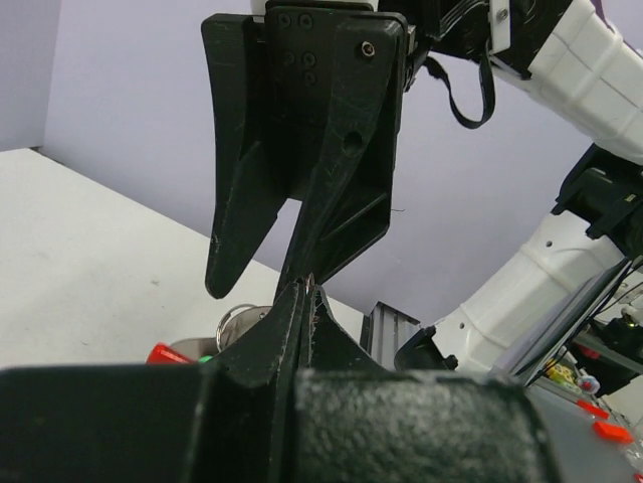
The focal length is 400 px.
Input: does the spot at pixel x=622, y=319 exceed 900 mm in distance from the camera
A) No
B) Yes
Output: B
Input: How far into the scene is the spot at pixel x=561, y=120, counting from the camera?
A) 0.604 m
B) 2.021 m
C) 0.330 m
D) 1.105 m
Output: A
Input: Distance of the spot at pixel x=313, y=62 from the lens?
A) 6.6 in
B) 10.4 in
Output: A
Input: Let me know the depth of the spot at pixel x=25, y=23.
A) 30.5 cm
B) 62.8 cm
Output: B
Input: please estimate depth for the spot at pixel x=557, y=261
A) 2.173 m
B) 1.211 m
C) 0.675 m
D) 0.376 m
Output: D
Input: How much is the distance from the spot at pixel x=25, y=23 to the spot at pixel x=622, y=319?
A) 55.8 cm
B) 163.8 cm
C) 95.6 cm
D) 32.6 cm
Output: B
